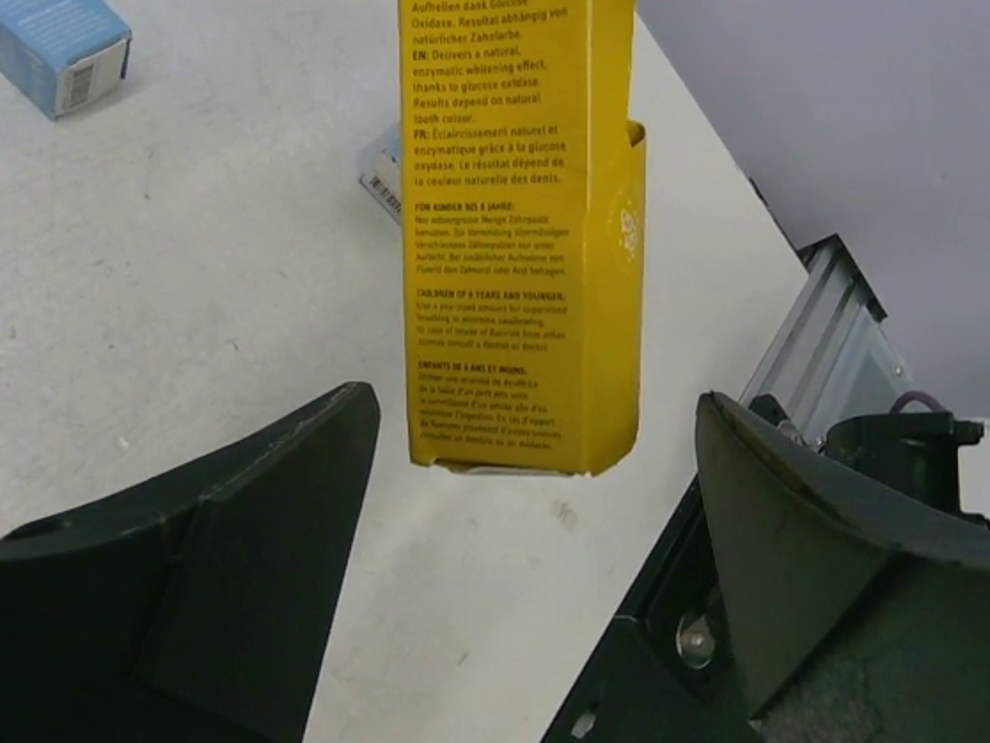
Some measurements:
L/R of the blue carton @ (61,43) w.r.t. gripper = left
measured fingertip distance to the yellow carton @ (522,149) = 60mm
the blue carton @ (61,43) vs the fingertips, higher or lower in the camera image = higher
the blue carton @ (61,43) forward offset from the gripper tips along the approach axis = 141mm
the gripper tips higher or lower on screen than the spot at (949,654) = higher
